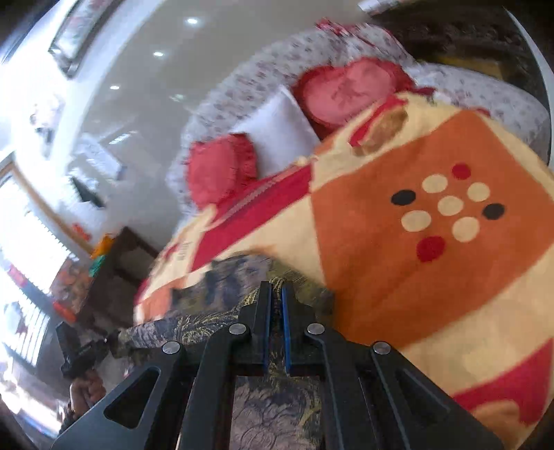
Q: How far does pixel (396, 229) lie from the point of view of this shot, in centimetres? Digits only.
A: 20.6
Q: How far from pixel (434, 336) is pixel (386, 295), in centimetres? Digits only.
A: 7.0
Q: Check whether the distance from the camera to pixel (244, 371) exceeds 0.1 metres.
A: no
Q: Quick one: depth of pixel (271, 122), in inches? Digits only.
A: 26.5
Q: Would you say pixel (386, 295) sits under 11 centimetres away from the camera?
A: no
